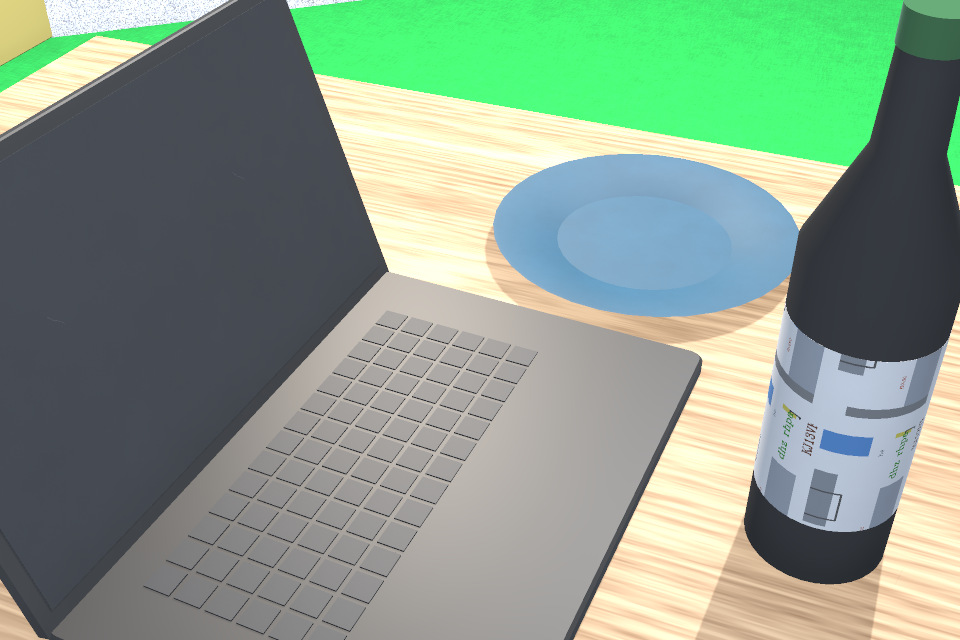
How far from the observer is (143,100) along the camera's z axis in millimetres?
621

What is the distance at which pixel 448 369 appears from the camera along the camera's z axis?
726 millimetres

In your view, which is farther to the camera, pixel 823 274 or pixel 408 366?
pixel 408 366

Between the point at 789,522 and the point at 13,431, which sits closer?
the point at 13,431

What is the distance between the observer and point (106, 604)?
577 millimetres

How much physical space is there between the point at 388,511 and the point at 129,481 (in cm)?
13.9

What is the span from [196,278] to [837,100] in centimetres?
248.3

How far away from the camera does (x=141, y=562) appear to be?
59.9 cm

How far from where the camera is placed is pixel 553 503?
632 millimetres

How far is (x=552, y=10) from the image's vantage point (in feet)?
10.905

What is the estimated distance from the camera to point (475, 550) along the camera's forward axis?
1.985ft

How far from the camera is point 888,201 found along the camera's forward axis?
48.3cm

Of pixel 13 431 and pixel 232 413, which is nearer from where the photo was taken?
pixel 13 431

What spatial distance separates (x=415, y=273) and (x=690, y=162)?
0.852 feet

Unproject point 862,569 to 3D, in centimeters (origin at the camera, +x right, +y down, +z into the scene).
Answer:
(20.1, 13.1, 59.9)

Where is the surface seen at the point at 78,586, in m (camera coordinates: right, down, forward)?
(-0.203, 0.135, 0.578)

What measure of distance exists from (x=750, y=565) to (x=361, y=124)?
576 mm

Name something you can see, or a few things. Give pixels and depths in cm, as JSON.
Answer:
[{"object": "laptop", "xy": [283, 382], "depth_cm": 71.7}, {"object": "plate", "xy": [646, 235], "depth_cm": 86.9}]
